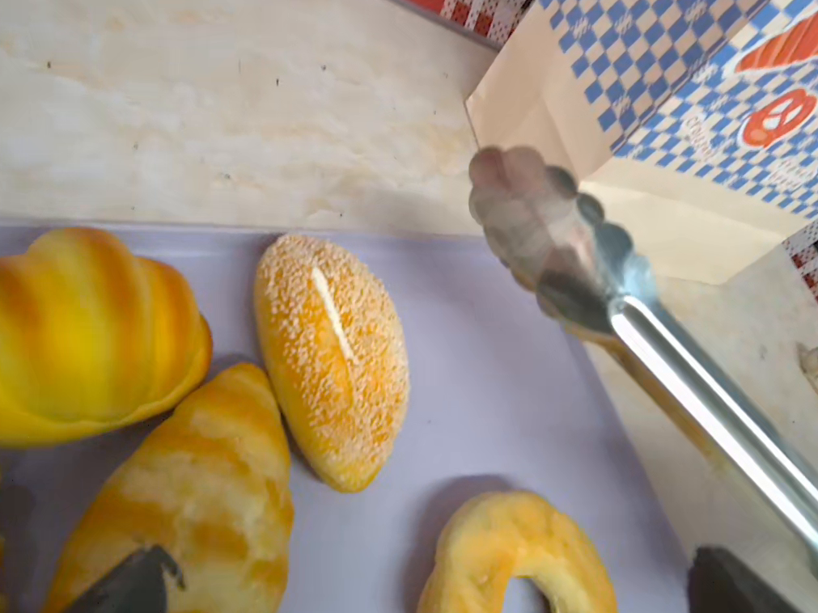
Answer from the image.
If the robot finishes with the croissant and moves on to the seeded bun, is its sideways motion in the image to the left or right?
right
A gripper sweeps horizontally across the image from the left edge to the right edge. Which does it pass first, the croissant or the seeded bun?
the croissant
